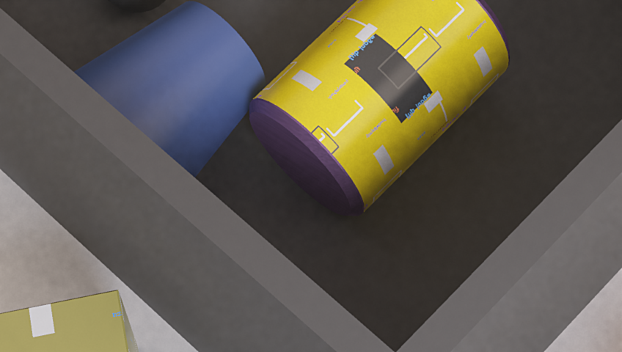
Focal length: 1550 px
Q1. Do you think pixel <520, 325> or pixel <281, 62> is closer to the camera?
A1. pixel <520, 325>

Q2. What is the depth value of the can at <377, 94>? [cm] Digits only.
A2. 69.7

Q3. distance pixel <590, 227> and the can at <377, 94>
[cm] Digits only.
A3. 13.7

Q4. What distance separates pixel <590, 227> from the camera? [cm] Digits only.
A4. 59.9

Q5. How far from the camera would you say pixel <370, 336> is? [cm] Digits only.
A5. 54.7

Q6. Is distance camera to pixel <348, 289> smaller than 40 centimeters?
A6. No.

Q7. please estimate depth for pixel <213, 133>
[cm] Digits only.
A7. 71.7

